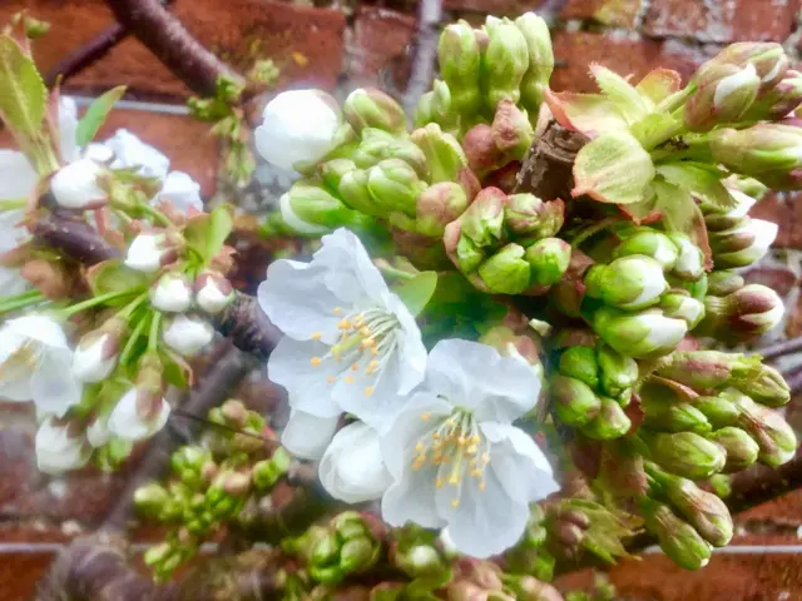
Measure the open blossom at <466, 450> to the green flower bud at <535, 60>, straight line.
5.6 cm.
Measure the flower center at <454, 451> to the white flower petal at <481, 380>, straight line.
2.1 cm.
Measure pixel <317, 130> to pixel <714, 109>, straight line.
5.3 cm.
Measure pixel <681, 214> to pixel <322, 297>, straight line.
5.2 cm.
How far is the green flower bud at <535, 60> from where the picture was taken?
15.5 cm.
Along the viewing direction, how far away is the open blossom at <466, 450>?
15.1 cm.
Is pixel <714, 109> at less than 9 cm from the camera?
No.
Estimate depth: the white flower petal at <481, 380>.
13.9 cm.
